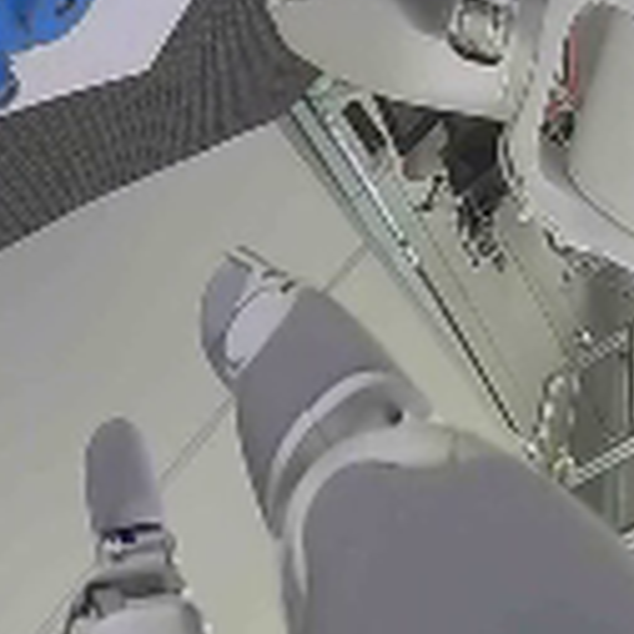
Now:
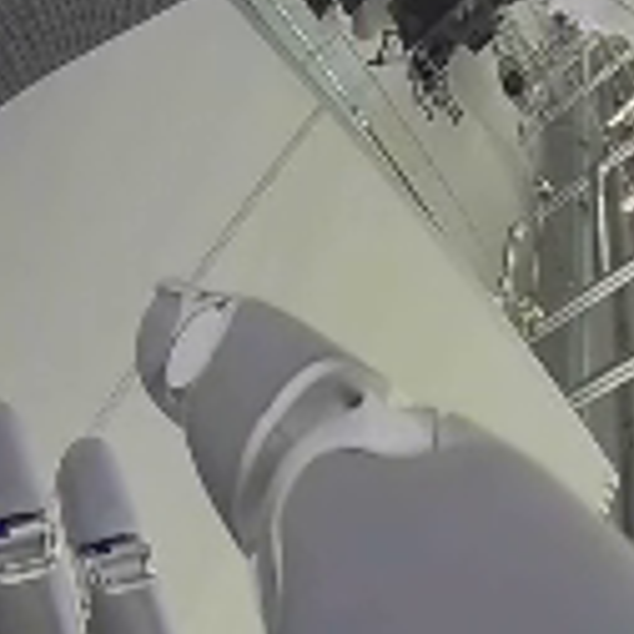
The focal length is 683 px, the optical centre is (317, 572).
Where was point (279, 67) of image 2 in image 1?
[328, 203]
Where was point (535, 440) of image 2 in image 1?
hidden
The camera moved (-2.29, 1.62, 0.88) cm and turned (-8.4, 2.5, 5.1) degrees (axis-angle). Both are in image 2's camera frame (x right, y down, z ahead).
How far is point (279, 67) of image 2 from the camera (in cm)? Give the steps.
Match in image 1: (328, 203)
Lens distortion: too large to triangulate
Depth ≈ 126.4 cm
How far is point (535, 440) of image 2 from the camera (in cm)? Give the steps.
Match in image 1: hidden, so can't triangulate
Depth ≈ 138.7 cm
